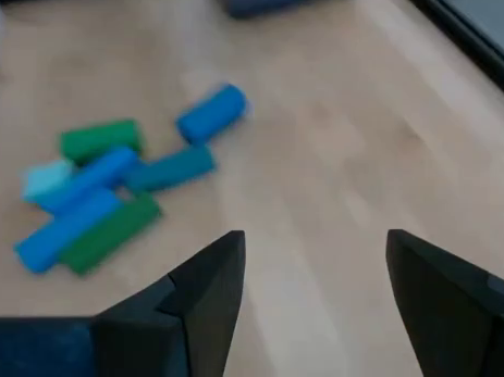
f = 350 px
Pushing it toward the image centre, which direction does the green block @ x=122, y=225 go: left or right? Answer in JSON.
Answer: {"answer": "right"}
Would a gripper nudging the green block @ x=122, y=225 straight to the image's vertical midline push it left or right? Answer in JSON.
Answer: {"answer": "right"}
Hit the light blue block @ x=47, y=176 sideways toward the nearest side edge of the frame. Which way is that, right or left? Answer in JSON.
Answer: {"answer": "left"}
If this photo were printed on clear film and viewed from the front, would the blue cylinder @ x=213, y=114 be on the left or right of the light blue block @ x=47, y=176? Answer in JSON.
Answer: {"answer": "right"}
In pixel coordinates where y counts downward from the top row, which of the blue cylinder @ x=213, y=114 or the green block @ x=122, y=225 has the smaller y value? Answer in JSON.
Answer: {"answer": "the blue cylinder"}
